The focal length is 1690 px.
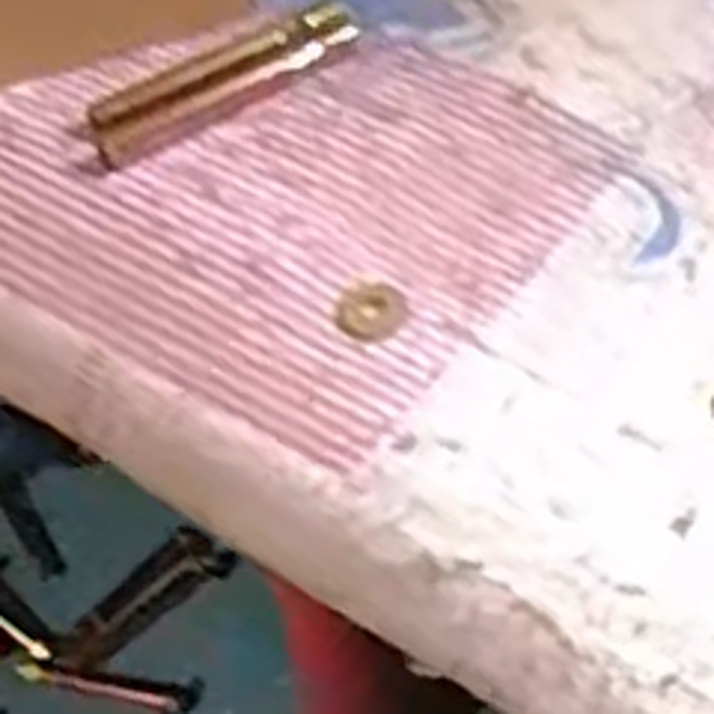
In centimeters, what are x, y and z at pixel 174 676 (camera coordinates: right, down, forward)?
(-11.5, 20.0, 105.6)

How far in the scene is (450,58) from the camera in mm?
634

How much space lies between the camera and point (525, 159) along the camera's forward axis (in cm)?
60.0

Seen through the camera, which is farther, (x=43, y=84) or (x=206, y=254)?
(x=43, y=84)

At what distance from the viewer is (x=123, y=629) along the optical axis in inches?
42.62

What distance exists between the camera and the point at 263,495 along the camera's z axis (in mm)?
527

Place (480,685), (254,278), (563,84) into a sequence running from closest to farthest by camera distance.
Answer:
(480,685) → (254,278) → (563,84)

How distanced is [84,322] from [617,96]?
0.677ft

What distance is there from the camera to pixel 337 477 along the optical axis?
0.520 m

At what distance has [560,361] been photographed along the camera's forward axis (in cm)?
54.2

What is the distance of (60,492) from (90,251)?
0.604m

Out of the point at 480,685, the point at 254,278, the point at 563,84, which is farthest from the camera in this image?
the point at 563,84

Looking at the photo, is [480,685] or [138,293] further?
[138,293]

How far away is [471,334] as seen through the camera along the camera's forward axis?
1.804 feet

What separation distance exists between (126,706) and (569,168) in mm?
571

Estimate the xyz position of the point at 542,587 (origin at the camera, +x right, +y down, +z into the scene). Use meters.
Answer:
(0.054, 0.067, 0.485)

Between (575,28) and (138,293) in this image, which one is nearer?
(138,293)

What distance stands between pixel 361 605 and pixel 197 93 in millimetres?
208

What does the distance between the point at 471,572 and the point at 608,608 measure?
0.139 feet

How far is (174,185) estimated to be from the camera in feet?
1.950

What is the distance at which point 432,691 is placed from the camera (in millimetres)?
1002

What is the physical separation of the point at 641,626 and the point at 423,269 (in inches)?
6.07

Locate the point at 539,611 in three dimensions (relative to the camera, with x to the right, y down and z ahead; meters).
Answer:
(0.052, 0.073, 0.480)
